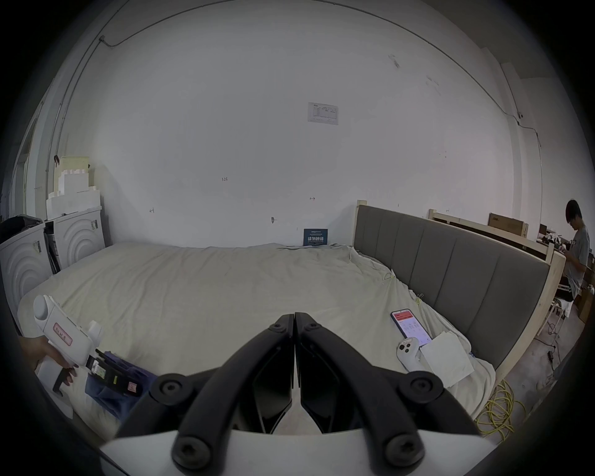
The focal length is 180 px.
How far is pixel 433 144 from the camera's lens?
1.179 metres

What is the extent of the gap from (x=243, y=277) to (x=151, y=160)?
1.197 m

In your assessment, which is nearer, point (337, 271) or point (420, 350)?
point (420, 350)

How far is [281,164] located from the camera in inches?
43.83

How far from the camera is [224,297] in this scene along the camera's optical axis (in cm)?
57.7

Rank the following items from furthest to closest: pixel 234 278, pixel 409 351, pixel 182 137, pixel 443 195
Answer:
1. pixel 443 195
2. pixel 182 137
3. pixel 234 278
4. pixel 409 351

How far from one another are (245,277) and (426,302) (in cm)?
72.2

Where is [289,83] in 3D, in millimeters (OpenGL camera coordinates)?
(-62, 1123, -948)

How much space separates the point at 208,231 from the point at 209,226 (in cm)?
4.1

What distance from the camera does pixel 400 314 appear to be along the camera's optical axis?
1.584ft

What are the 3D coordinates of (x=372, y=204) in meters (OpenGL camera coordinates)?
(0.574, 0.258, -1.262)

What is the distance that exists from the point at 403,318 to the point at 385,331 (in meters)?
0.091

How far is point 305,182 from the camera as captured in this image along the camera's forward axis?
3.823 ft

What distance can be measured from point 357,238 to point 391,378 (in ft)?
3.786

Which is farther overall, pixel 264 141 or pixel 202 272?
pixel 264 141

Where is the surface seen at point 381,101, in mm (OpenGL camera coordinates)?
(686, 1119, -1044)

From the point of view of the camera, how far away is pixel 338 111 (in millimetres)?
1049

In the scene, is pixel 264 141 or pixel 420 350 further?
pixel 264 141

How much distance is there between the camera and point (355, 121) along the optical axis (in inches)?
42.56

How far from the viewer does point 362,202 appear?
45.46 inches

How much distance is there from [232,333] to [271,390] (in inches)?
17.08

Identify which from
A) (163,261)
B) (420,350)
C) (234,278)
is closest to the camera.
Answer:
(420,350)

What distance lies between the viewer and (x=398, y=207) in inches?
51.01
